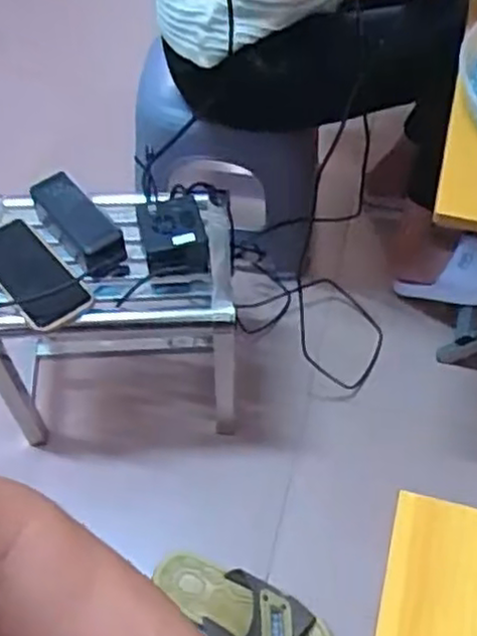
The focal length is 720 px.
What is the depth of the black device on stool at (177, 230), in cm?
83.7
